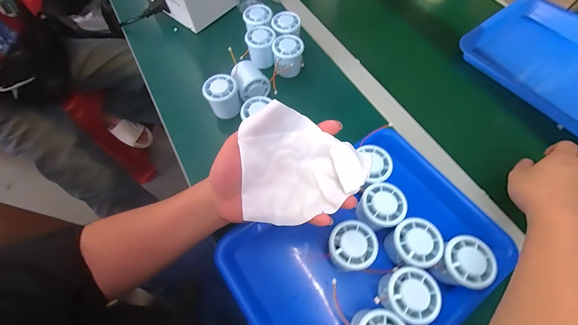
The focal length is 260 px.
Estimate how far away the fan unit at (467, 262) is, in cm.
32.0
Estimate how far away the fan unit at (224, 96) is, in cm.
45.2
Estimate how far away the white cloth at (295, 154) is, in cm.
28.9
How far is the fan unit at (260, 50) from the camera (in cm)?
50.3
